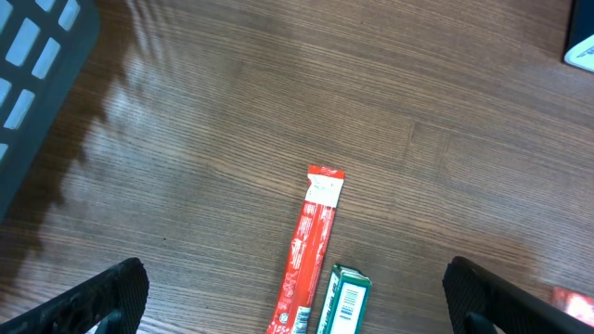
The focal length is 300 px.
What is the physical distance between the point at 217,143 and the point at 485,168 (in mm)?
249

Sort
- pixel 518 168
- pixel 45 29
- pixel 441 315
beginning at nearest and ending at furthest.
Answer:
pixel 45 29 → pixel 441 315 → pixel 518 168

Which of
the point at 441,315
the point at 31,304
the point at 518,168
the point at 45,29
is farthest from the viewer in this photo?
the point at 518,168

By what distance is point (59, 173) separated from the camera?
235 mm

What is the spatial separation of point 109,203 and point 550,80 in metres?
0.428

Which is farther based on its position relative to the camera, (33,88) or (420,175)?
(420,175)

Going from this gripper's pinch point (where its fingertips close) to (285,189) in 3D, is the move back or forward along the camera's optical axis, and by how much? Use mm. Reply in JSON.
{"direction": "forward", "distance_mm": 162}

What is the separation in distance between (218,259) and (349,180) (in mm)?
129

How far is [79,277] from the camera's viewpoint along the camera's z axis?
231mm

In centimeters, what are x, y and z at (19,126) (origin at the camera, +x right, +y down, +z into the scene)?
(-19.5, -2.9, 20.8)

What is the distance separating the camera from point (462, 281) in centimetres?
8.6

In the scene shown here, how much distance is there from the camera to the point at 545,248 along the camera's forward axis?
0.285 meters

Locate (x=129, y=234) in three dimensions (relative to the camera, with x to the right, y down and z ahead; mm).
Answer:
(-134, 53, 238)

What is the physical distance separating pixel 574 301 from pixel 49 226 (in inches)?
18.37

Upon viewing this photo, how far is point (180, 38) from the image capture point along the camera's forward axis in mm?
256

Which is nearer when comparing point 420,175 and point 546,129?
point 420,175

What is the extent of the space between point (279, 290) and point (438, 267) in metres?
0.144

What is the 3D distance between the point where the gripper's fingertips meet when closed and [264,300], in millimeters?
172

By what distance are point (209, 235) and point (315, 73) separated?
166 mm

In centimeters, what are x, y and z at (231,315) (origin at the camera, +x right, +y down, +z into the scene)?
(-5.4, 12.0, 24.3)

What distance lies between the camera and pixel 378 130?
0.895 ft

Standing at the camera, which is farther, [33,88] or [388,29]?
[388,29]

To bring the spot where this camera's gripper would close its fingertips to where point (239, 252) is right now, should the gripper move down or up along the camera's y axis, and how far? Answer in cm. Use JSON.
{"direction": "down", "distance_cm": 3.6}

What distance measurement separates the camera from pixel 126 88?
0.810 feet

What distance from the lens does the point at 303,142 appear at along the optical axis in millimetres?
263

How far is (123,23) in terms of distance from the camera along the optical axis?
0.251 metres

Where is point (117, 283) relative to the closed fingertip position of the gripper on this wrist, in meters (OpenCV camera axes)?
(-0.047, -0.003, -0.015)
